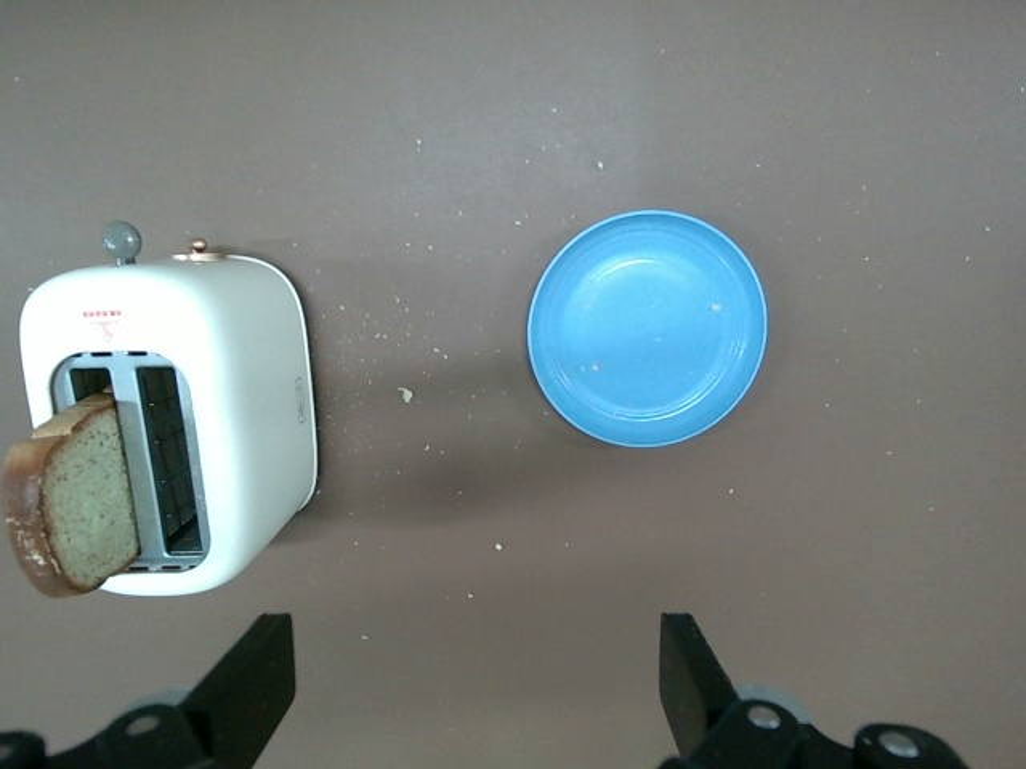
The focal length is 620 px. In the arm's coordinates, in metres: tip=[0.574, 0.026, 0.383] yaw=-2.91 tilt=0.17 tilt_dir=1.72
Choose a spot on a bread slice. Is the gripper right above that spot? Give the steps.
Bread slice: pixel (69, 511)
Spot straight below the gripper: (512, 348)
Error right in the image ≈ -0.248 m
Error up in the image ≈ -0.047 m
Image right, in the arm's axes = (cos(yaw), sin(yaw)) = (cos(-2.91), sin(-2.91)) = (-0.973, -0.230)
Image up, in the arm's axes = (-sin(yaw), cos(yaw)) = (0.230, -0.973)
Move = error right × image right + error up × image up = -0.248 × (-0.973, -0.230) + (-0.047) × (0.230, -0.973) = (0.230, 0.103) m
Goal = tip + move = (0.574, 0.026) + (0.230, 0.103) = (0.804, 0.129) m
Length of the move = √(0.230² + 0.103²) = 0.252 m
Lined up (within 0.02 m)? 0.252 ≥ 0.02, so no
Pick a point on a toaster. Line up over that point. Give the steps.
Toaster: pixel (194, 335)
Spot straight below the gripper: (512, 348)
Error right in the image ≈ -0.190 m
Error up in the image ≈ 0.043 m
Image right, in the arm's axes = (cos(yaw), sin(yaw)) = (cos(-2.91), sin(-2.91)) = (-0.973, -0.230)
Image up, in the arm's axes = (-sin(yaw), cos(yaw)) = (0.230, -0.973)
Move = error right × image right + error up × image up = -0.190 × (-0.973, -0.230) + 0.043 × (0.230, -0.973) = (0.195, 0.002) m
Goal = tip + move = (0.574, 0.026) + (0.195, 0.002) = (0.769, 0.028) m
Length of the move = √(0.195² + 0.002²) = 0.195 m
Lined up already (within 0.02 m)? 0.195 ≥ 0.02, so no
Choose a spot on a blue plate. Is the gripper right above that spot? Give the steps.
Blue plate: pixel (646, 324)
Spot straight below the gripper: (512, 348)
Error right in the image ≈ 0.115 m
Error up in the image ≈ 0.020 m
Image right, in the arm's axes = (cos(yaw), sin(yaw)) = (cos(-2.91), sin(-2.91)) = (-0.973, -0.230)
Image up, in the arm's axes = (-sin(yaw), cos(yaw)) = (0.230, -0.973)
Move = error right × image right + error up × image up = 0.115 × (-0.973, -0.230) + 0.020 × (0.230, -0.973) = (-0.107, -0.046) m
Goal = tip + move = (0.574, 0.026) + (-0.107, -0.046) = (0.467, -0.020) m
Length of the move = √((-0.107)² + (-0.046)²) = 0.116 m
Lined up (within 0.02 m)? 0.116 ≥ 0.02, so no
